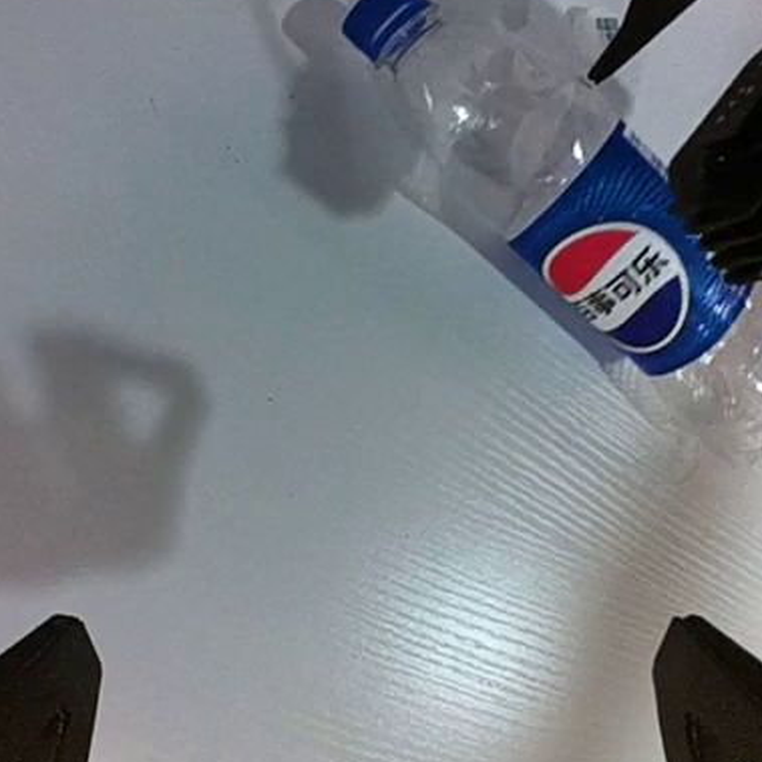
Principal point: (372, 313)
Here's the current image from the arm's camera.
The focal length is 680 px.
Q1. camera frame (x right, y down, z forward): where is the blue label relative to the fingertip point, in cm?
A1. (7.7, -7.3, 11.8)

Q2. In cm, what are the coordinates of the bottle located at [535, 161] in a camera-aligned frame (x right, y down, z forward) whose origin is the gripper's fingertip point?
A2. (5.3, -10.2, 12.2)

